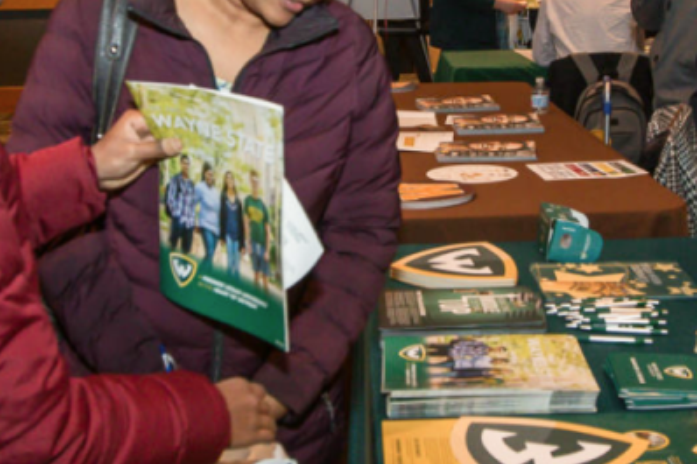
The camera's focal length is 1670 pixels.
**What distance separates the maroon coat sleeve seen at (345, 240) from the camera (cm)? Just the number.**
212

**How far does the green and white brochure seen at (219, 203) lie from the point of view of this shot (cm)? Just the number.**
182

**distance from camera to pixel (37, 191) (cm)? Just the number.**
184

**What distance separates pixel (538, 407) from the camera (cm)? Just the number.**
204

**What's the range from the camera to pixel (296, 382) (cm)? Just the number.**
203

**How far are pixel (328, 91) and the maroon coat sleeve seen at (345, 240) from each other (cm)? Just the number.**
20

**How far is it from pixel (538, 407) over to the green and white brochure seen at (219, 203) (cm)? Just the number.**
50

